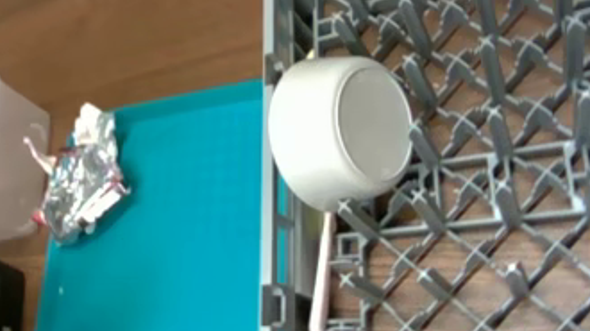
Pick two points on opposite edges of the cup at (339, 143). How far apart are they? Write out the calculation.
Actual size ≈ 10.1 cm
Edge pixels: (339, 58), (339, 199)
Size in the image = 199 − 58 = 141 px
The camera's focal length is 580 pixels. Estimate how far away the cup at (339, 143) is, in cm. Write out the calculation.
Depth = focal length × actual size ÷ size in the image = 580 × 10.1 ÷ 141 = 41.5 cm
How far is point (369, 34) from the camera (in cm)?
54.0
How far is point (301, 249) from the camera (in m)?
0.460
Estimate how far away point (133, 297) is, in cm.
59.7
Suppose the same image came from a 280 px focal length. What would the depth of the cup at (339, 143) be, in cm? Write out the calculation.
Depth = focal length × actual size ÷ size in the image = 280 × 10.1 ÷ 141 = 20.1 cm
